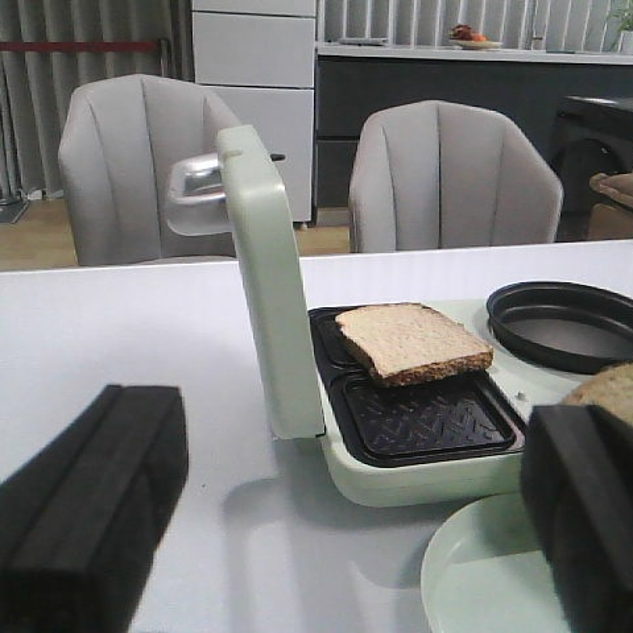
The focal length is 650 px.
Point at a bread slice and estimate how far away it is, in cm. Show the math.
Location: (405, 343)
Edges: (349, 349), (473, 335)
Size in pixels = √((473 - 349)² + (349 - 335)²) = 125 px
Actual size ≈ 10.9 cm
Distance = focal length × actual size / size in pixels = 650 × 10.9 / 125 = 56.7 cm
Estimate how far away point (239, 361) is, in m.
0.653
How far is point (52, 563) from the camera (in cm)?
6.4
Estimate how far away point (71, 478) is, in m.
0.075
